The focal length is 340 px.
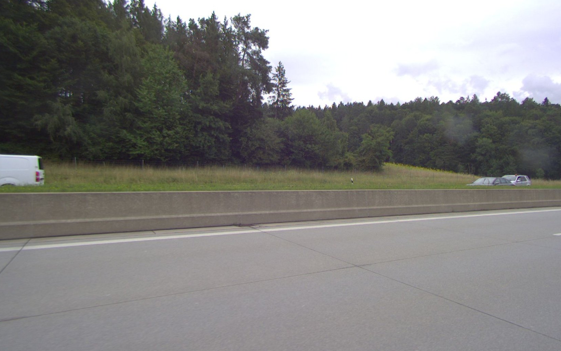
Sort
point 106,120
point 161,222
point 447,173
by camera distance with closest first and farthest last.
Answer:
point 161,222, point 106,120, point 447,173

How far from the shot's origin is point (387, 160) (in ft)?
233

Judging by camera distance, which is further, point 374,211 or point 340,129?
point 340,129

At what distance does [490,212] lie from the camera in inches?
536

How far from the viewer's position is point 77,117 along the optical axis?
36.3m

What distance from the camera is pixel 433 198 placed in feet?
47.4

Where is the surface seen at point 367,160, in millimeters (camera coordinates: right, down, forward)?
(14696, -2379, 56566)

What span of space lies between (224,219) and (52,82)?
33.3 meters

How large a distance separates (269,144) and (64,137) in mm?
23491

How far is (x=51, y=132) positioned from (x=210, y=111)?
16510 millimetres

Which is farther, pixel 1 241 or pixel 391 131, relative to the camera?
pixel 391 131

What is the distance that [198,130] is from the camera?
40895 millimetres

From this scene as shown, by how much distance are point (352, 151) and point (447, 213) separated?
1831 inches

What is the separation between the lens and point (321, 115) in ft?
169

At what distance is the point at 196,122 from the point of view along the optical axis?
1601 inches

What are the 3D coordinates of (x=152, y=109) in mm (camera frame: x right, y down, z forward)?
(-13546, -6671, 35780)

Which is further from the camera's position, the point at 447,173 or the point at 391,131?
the point at 447,173

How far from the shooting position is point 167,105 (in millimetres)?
36956

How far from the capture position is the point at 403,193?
1352cm

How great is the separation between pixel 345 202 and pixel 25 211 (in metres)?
9.18

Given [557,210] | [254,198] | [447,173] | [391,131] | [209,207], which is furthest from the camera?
[447,173]

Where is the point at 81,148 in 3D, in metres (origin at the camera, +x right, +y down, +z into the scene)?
(-20.69, -2.71, 35.19)

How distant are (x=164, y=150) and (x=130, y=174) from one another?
9.94m
